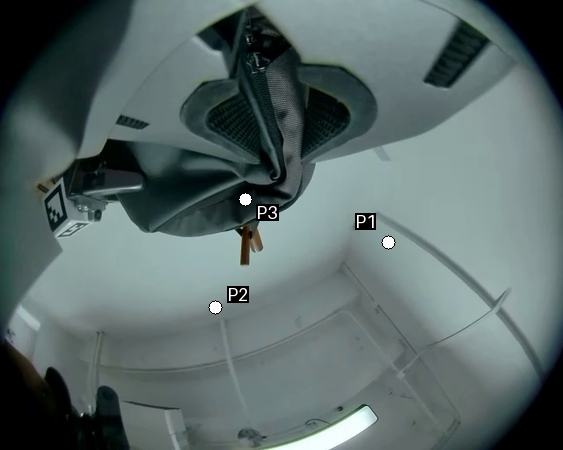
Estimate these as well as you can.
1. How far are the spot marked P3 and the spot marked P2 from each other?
146.4 centimeters
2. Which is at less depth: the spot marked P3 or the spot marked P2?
the spot marked P3
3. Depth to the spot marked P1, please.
97.9 centimeters
